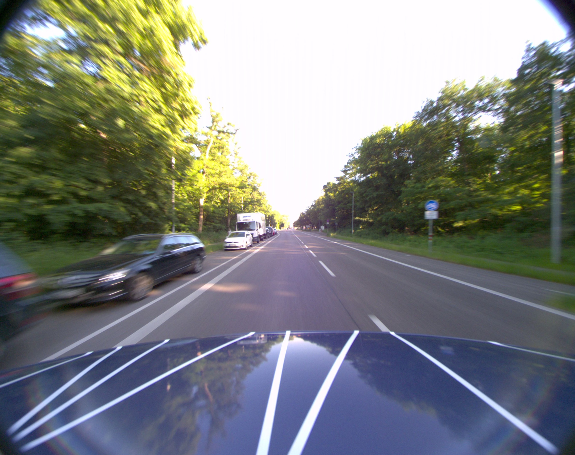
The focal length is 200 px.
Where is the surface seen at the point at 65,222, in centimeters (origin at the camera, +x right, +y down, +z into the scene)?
(-969, -34, 876)

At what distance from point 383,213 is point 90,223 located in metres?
30.3

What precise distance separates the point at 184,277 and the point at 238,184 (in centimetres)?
1930

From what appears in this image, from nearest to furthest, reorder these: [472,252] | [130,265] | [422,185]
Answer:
[130,265]
[472,252]
[422,185]

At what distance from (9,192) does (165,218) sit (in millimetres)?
7275

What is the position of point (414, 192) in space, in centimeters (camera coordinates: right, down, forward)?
(1260, -375, 2028)

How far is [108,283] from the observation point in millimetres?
4052

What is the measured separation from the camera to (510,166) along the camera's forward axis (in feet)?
47.8

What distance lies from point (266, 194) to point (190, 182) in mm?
48766

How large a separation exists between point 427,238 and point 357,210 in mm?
26137

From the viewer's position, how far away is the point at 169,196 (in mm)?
15001

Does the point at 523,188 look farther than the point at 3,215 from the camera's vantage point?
Yes

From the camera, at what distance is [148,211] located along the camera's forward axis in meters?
13.6

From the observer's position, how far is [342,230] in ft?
153

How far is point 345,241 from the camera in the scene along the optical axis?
25.0 meters

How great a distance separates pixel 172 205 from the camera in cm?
1622

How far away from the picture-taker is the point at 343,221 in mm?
50284

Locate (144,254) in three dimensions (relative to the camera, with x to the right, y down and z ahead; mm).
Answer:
(-4447, 753, 6245)

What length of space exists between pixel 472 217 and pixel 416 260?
342 inches

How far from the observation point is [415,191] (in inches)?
860

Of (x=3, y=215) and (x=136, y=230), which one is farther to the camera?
(x=136, y=230)

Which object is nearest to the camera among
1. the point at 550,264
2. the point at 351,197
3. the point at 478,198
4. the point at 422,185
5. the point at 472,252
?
the point at 550,264
